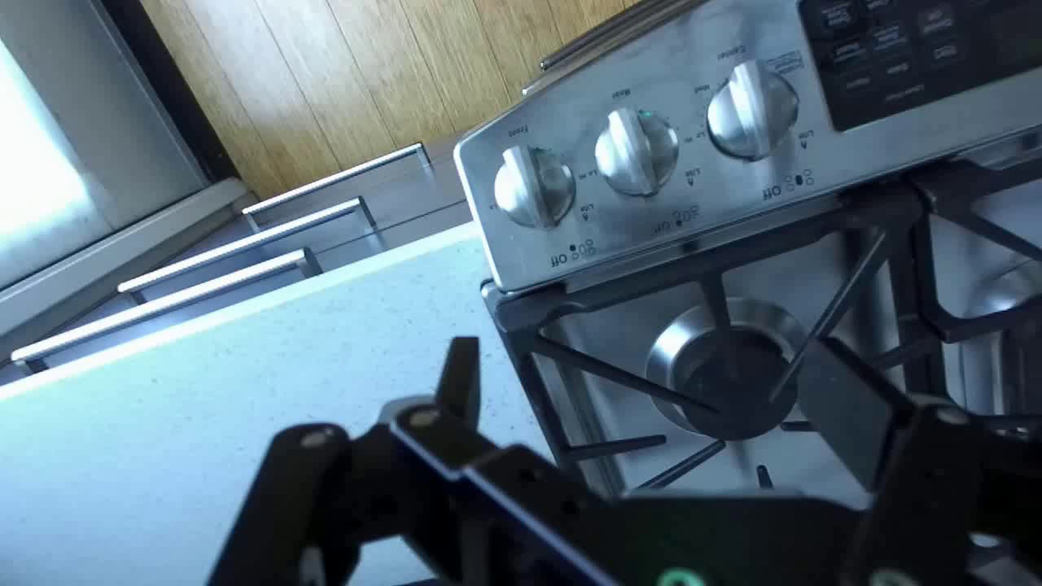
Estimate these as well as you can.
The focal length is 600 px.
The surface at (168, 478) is 0.000 m above the countertop.
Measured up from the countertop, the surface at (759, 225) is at 0.026 m.
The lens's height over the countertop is 0.392 m.
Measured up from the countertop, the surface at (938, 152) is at 0.023 m.
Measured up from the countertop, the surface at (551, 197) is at 0.027 m.
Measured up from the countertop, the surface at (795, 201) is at 0.028 m.
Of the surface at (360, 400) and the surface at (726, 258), the surface at (360, 400) is lower.
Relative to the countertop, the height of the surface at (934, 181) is 0.027 m.
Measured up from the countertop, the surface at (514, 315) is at 0.032 m.
